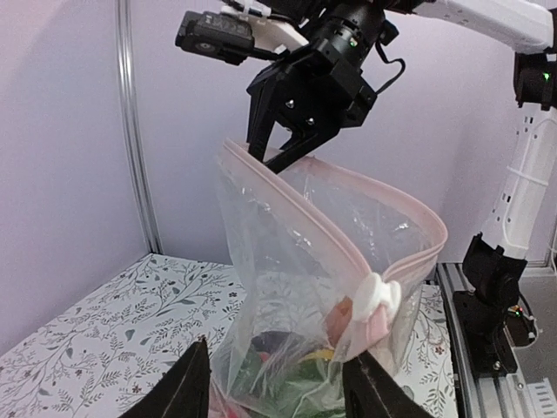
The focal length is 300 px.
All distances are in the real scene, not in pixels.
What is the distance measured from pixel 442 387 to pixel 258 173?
0.35 meters

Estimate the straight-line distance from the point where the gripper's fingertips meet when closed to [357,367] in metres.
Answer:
0.03

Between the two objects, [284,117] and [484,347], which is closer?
[284,117]

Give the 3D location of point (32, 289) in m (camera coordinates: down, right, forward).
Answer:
(0.169, -0.486, 0.439)

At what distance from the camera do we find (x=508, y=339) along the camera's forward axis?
1.058 ft

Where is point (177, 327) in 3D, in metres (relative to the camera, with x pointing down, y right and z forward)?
(0.209, -0.168, 0.457)

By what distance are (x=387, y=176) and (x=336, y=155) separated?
110mm

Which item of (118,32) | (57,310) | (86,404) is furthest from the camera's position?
(118,32)

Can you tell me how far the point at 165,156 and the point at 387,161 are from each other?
20.37 inches

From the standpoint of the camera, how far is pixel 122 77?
2.136 feet

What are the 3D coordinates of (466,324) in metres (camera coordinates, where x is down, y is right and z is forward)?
(0.185, 0.295, 0.370)

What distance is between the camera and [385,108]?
0.52 metres

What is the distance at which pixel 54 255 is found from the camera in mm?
497

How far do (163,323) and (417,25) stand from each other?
0.71 m

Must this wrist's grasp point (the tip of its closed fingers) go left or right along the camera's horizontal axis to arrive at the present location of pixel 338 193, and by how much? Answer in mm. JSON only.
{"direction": "right", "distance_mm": 48}

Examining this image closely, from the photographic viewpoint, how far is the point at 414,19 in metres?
0.44

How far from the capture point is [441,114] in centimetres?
48.3

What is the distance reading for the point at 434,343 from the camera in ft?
1.19

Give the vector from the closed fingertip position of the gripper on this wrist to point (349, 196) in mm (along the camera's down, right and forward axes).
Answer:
(-58, 56, 129)

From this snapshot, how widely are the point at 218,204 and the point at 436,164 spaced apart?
487mm

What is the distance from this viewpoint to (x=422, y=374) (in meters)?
0.31

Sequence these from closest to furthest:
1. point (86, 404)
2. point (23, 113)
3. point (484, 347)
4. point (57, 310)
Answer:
point (86, 404)
point (484, 347)
point (23, 113)
point (57, 310)

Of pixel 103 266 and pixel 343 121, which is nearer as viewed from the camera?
pixel 343 121

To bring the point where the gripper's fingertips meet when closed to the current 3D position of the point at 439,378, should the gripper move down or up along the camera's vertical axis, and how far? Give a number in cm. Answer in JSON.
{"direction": "down", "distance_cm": 17.3}

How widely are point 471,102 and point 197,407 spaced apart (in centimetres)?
60.6

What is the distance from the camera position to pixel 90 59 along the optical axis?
55.2cm

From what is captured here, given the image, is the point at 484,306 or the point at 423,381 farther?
the point at 484,306
